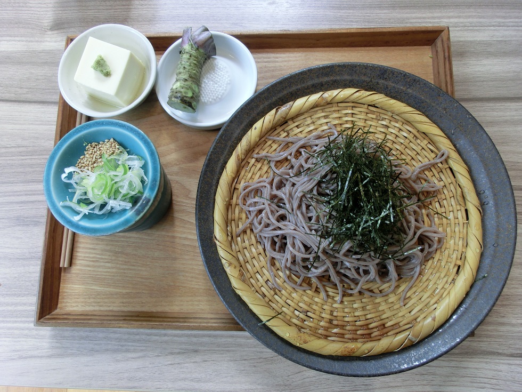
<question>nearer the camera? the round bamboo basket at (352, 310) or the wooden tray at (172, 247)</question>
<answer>The round bamboo basket sits closer.</answer>
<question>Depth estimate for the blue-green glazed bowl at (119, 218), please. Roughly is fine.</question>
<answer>About 38cm from the camera.</answer>
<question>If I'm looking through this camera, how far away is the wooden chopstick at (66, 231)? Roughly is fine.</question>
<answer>Estimated at 44cm.</answer>
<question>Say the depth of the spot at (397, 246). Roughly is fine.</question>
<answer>I'd say 38cm.</answer>
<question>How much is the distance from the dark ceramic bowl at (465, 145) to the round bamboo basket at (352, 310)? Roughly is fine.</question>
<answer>Roughly 17cm.</answer>
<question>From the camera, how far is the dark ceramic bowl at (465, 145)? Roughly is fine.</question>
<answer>39cm from the camera.</answer>
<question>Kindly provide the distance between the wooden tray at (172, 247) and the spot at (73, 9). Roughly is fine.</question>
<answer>Roughly 30cm.</answer>
